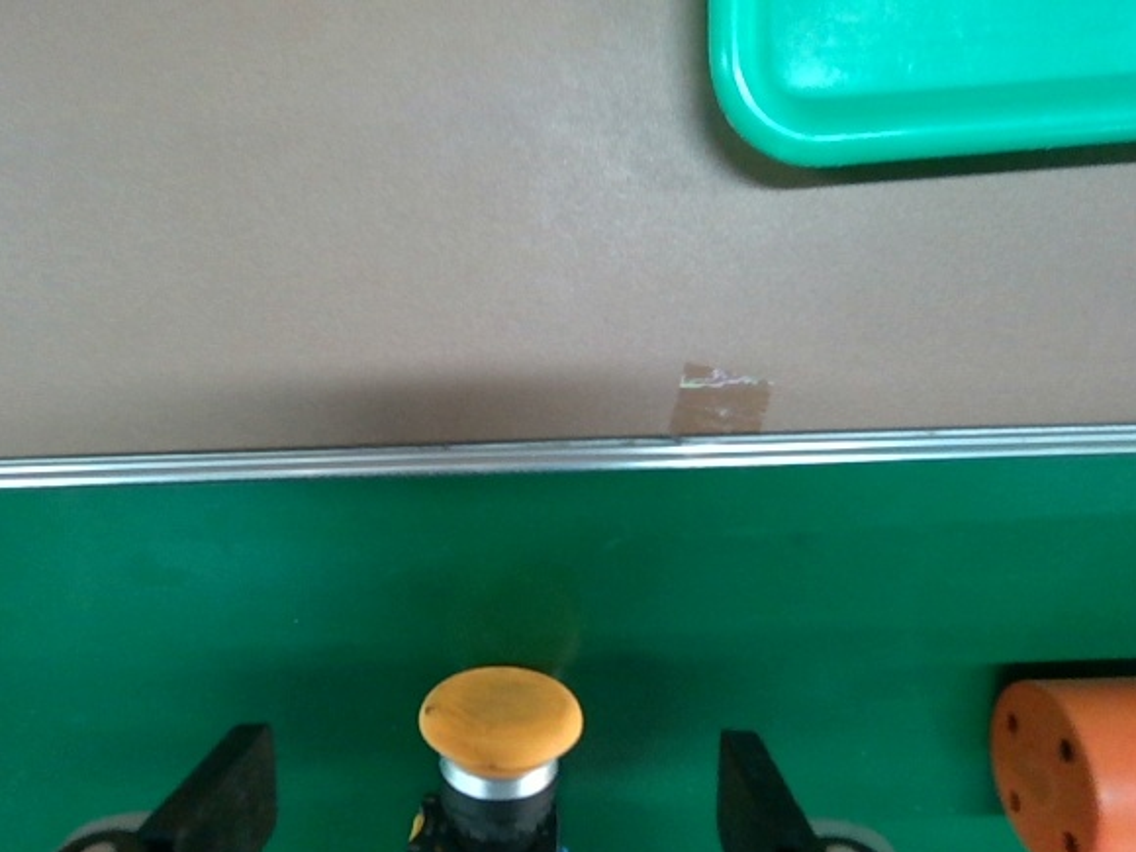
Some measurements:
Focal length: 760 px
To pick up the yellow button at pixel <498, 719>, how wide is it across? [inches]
1.5 inches
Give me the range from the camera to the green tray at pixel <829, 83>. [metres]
0.220 metres
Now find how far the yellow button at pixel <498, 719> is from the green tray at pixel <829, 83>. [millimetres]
200 millimetres
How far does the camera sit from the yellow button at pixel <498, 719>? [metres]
0.179 metres
